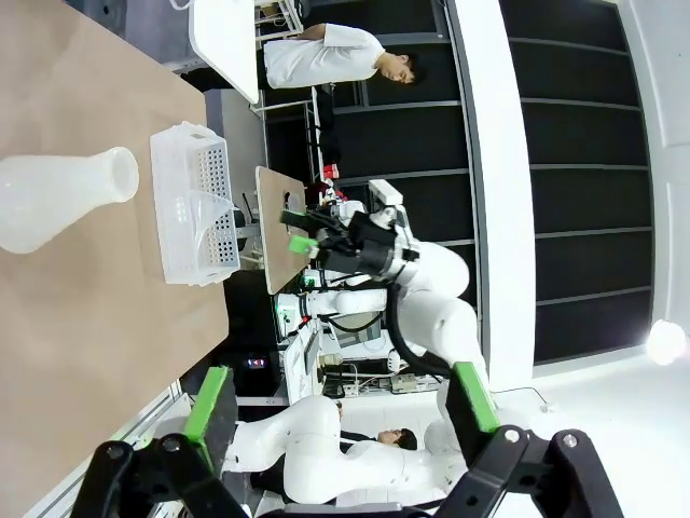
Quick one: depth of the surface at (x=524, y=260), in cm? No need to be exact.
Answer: 419 cm
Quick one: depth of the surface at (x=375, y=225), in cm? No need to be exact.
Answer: 58 cm
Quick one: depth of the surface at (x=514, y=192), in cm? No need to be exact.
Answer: 411 cm
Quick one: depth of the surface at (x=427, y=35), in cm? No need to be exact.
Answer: 470 cm
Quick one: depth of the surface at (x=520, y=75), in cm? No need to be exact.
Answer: 409 cm
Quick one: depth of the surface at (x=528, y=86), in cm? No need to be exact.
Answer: 411 cm
